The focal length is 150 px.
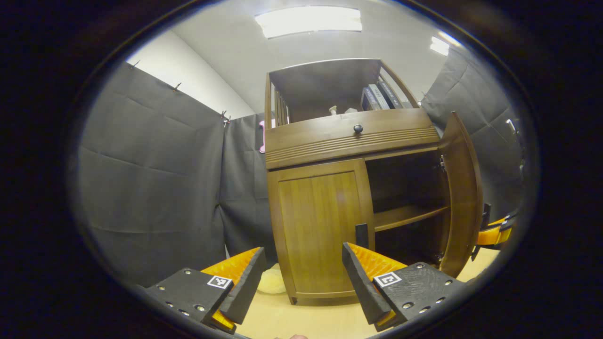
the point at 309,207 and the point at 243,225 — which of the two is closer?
the point at 309,207

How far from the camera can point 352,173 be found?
366mm

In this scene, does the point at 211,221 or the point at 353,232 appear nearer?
the point at 353,232

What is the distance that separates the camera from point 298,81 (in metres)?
0.696

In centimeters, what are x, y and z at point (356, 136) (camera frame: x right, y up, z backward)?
(15.4, 10.9, -38.3)

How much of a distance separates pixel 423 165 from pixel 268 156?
0.575 meters

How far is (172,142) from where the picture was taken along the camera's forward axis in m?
0.661

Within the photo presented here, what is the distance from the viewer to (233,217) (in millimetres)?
888

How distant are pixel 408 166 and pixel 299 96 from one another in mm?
749

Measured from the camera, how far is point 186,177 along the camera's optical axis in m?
0.714

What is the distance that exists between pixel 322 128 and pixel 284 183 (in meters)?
0.206

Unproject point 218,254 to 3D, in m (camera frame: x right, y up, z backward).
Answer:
(-0.511, -0.589, -0.704)

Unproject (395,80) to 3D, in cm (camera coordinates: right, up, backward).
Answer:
(41.8, 46.2, -44.9)

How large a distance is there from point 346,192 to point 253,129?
3.181 ft

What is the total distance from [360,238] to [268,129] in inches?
17.62

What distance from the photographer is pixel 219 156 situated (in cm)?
102.7

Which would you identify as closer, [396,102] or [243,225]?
[396,102]

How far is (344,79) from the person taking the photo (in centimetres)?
67.4

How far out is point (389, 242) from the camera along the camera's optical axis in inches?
24.07

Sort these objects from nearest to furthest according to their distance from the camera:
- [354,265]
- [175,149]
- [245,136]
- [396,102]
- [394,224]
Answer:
[354,265], [394,224], [396,102], [175,149], [245,136]

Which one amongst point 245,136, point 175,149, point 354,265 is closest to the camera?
point 354,265

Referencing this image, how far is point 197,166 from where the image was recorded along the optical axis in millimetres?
813

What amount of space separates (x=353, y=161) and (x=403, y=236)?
2.078 ft
